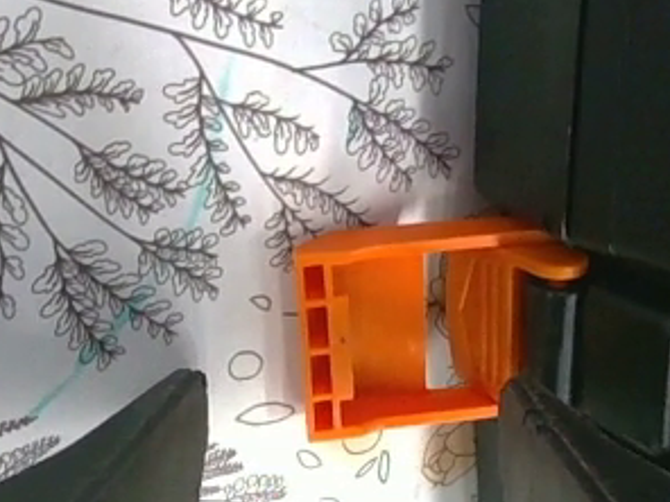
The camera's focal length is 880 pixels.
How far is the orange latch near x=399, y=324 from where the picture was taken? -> 162mm.
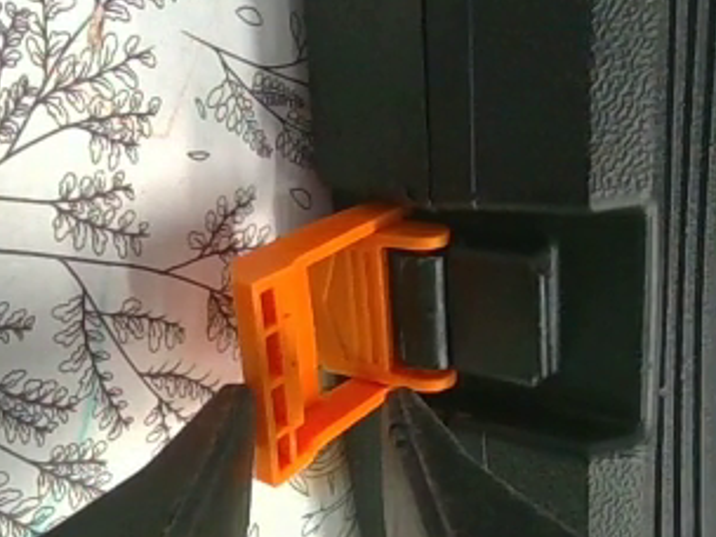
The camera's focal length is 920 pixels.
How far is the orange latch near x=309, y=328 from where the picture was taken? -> 159mm.
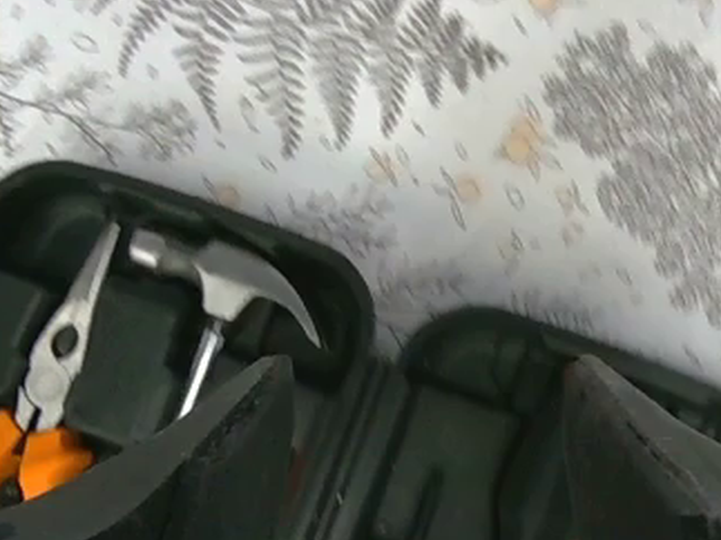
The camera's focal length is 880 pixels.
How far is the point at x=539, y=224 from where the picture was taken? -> 313mm.
